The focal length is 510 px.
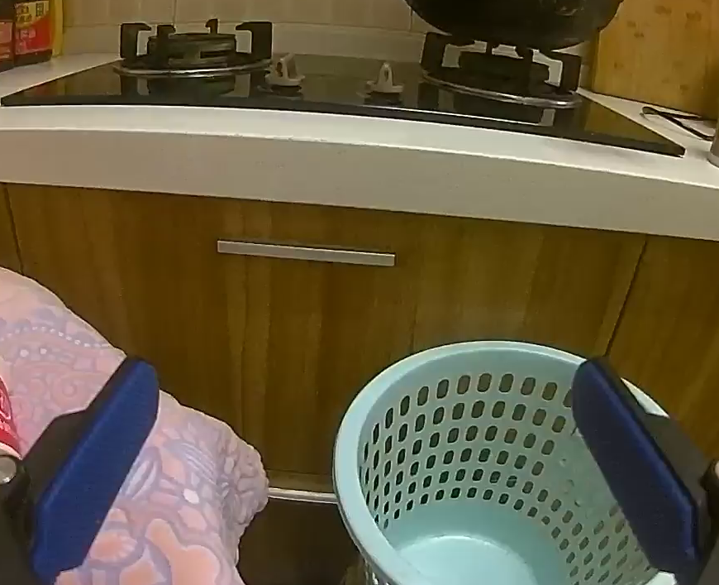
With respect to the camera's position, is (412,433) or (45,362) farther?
(412,433)

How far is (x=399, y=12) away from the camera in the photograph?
0.805 meters

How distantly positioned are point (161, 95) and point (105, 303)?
20.6cm

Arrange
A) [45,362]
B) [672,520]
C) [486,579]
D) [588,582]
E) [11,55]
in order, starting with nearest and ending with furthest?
1. [672,520]
2. [45,362]
3. [588,582]
4. [486,579]
5. [11,55]

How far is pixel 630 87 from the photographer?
2.586ft

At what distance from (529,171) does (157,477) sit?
31.7 centimetres

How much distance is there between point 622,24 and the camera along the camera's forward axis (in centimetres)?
73.8

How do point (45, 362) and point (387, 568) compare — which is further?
point (45, 362)

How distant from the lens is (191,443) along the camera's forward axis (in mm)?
262

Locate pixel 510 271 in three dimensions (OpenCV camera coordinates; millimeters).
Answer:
(128, -16, 420)

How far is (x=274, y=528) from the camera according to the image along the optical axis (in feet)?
2.030

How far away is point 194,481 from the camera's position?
234mm

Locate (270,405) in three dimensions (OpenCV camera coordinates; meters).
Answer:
(-0.091, 0.117, 0.509)

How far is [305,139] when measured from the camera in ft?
1.147

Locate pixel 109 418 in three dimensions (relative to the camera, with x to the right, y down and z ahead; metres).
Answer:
(-0.050, 0.027, 0.091)

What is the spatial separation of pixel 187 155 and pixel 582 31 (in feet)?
1.521

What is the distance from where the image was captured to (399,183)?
363mm

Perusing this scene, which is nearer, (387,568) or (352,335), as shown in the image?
(387,568)

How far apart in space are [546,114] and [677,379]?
1.098 feet

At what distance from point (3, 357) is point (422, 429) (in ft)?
1.123

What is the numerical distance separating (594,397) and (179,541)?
0.187m

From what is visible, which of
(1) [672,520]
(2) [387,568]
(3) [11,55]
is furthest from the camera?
(3) [11,55]

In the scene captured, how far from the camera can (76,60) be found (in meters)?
0.739
